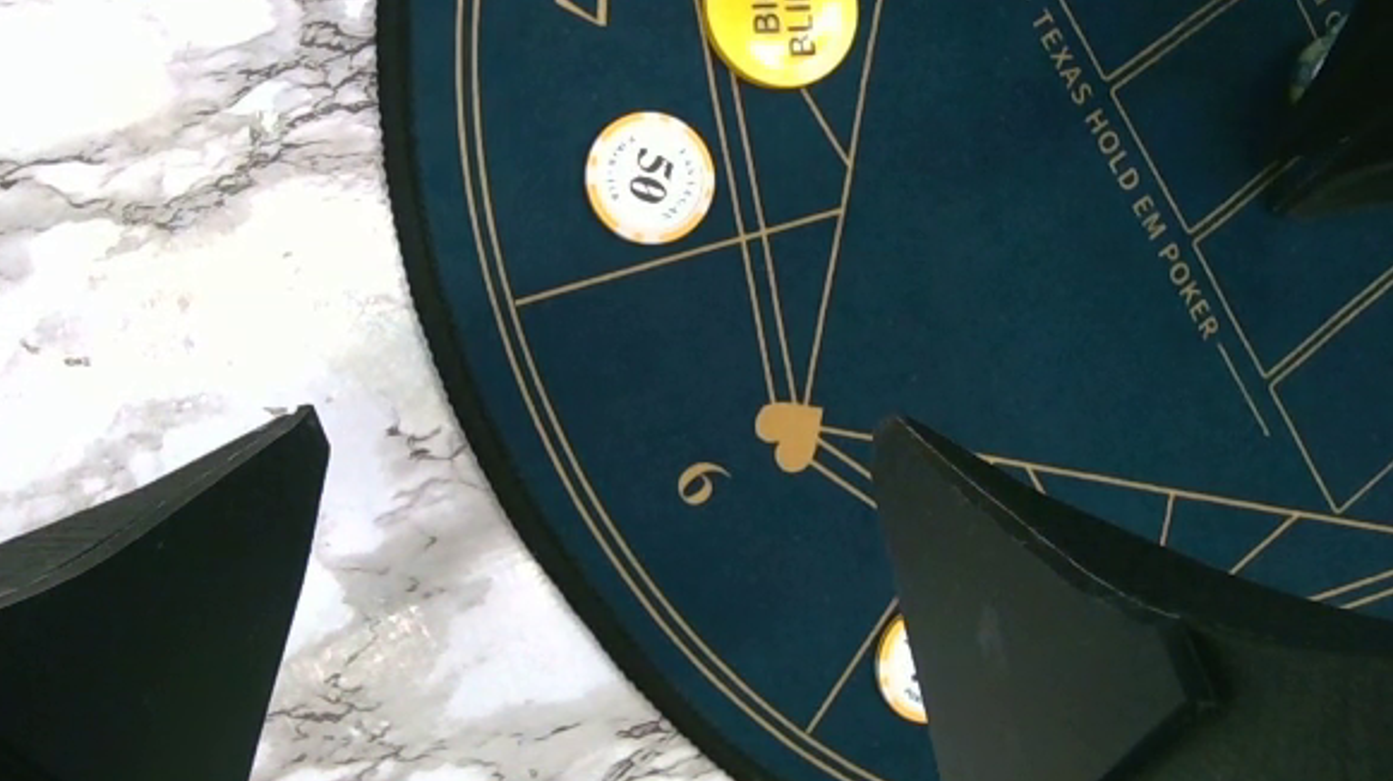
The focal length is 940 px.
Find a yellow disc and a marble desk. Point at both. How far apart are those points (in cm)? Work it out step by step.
Yellow disc: pixel (780, 3), depth ≈ 29.1 cm
Marble desk: pixel (80, 164), depth ≈ 25.6 cm
Gap across the image ≈ 20.5 cm
Depth gap = 29.1 − 25.6 = 3.5 cm
Distance = √(gap across the image² + depth gap²) = √(20.5² + 3.5²) = 20.8 cm
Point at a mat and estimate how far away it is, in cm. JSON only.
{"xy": [1015, 238], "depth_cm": 31.8}
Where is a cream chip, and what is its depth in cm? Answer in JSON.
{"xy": [650, 178], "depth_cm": 28.6}
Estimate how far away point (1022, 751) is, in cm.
9.5
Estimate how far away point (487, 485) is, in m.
0.283
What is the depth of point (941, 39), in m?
0.310
